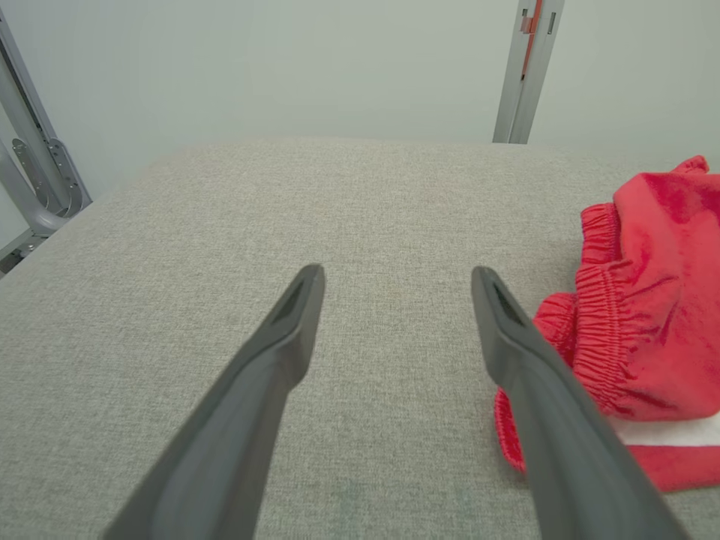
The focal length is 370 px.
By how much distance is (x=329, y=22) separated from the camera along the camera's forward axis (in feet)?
2.126

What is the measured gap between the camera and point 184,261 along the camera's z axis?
0.904 feet

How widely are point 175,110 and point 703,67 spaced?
3.517 feet

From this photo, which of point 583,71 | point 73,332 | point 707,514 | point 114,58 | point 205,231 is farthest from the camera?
point 114,58

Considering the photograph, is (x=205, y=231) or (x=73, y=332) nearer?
(x=73, y=332)

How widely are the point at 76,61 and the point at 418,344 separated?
941 millimetres

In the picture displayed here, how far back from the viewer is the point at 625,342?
14.2 centimetres

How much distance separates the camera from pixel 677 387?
144 mm

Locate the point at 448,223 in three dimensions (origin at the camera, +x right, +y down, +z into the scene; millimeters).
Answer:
(73, -38, 293)

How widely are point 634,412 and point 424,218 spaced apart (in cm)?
19.7

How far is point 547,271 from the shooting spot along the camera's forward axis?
0.810 feet

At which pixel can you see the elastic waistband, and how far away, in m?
[601,329], 0.148 m

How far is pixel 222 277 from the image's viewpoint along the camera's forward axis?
25.9cm

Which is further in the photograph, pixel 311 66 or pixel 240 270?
pixel 311 66

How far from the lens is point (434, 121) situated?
2.424 feet

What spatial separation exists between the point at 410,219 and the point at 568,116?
2.041 ft

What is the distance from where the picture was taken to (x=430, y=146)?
1.432ft

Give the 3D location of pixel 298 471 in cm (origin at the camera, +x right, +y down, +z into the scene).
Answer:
(-2.8, 9.2, 17.0)
